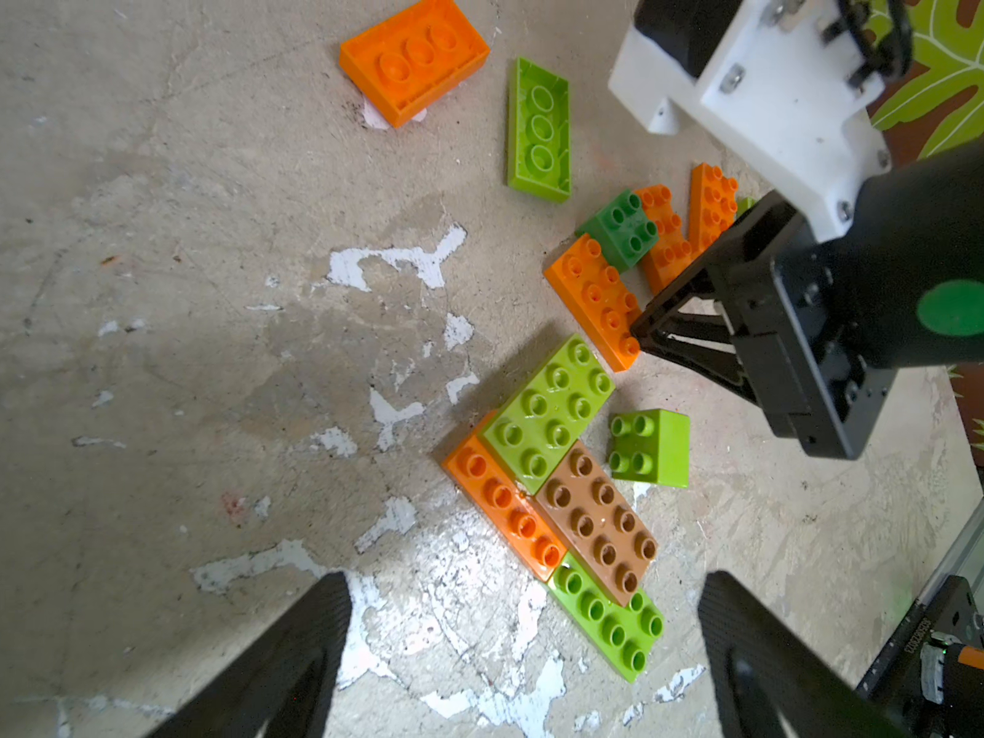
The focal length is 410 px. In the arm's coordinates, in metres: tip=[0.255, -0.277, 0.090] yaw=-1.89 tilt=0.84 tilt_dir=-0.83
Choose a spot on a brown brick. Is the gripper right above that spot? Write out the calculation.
Brown brick: at (597, 524)
Where the gripper would land: (434, 544)
Gap right in the image ≈ 0.062 m
Gap up in the image ≈ 0.006 m
Image right, in the arm's axes = (cos(yaw), sin(yaw)) = (cos(-1.89), sin(-1.89)) = (-0.314, -0.949)
Image up, in the arm's axes = (-sin(yaw), cos(yaw)) = (0.949, -0.314)
Move = gap right × image right + gap up × image up = 0.062 × (-0.314, -0.949) + 0.006 × (0.949, -0.314) = (-0.014, -0.061) m
Target = tip + move = (0.255, -0.277) + (-0.014, -0.061) = (0.241, -0.338) m
Distance to move = √((-0.014)² + (-0.061)²) = 0.063 m
Lined up (within 0.02 m)? 0.063 ≥ 0.02, so no
